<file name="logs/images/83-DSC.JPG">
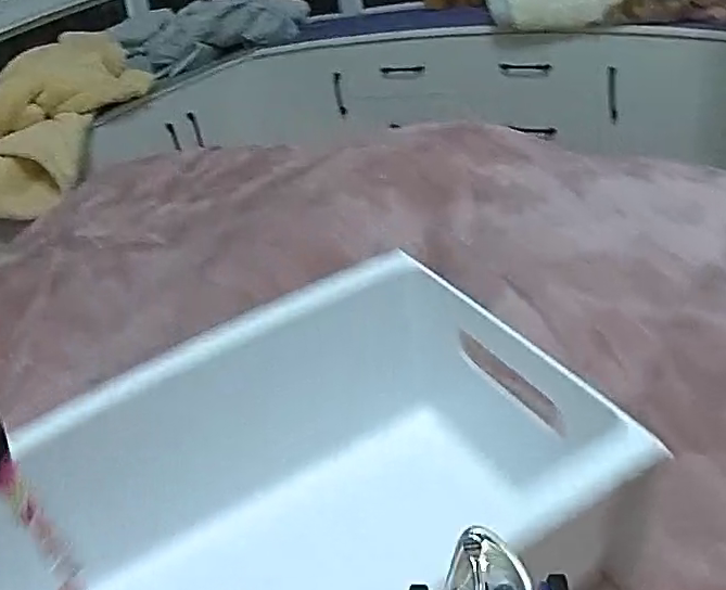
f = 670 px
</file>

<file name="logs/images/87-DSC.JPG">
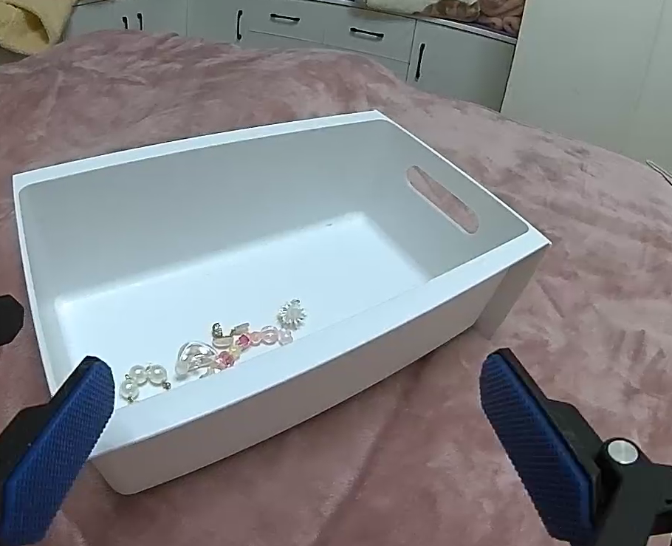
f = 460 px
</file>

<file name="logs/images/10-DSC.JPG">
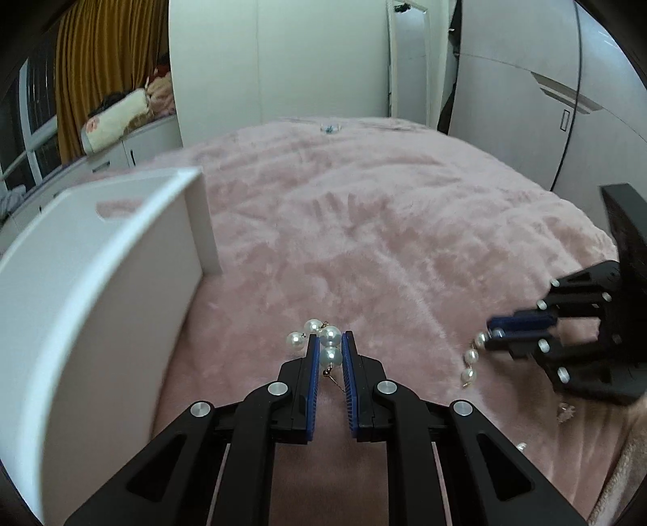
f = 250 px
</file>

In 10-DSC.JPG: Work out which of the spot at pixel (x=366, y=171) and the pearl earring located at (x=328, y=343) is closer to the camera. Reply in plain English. The pearl earring located at (x=328, y=343) is closer to the camera.
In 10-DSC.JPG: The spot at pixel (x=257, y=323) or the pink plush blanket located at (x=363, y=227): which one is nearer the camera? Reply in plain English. The spot at pixel (x=257, y=323) is in front.
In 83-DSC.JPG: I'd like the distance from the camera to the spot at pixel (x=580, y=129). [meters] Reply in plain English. Its depth is about 1.56 meters.
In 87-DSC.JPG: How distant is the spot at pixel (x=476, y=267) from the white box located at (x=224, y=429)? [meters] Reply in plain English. 0.16 meters or so.
